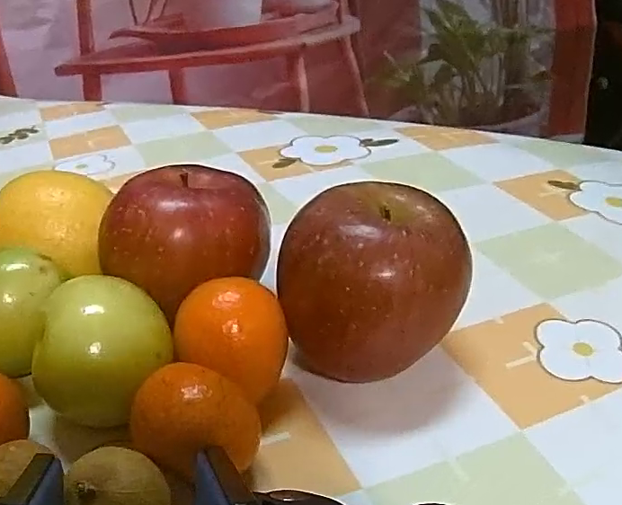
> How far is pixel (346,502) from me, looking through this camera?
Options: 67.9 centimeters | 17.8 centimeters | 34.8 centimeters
17.8 centimeters
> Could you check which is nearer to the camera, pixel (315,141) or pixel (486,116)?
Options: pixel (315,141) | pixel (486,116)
pixel (315,141)
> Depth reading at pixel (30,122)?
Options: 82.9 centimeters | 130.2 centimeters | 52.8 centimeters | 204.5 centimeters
52.8 centimeters
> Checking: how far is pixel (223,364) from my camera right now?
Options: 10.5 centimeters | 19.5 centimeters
19.5 centimeters
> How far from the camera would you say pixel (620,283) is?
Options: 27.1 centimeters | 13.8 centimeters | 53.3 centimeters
27.1 centimeters
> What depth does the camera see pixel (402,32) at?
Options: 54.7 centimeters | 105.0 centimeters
105.0 centimeters
